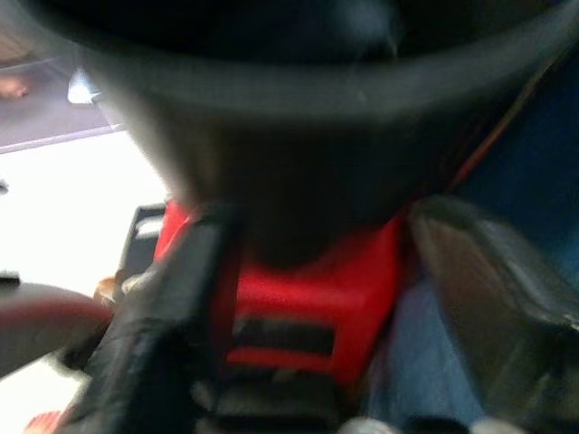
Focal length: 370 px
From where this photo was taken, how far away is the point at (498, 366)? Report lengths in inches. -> 2.6 in
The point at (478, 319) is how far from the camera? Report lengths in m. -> 0.070 m
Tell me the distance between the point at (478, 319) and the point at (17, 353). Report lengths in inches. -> 16.0 in
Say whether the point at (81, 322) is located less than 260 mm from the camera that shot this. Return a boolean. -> false
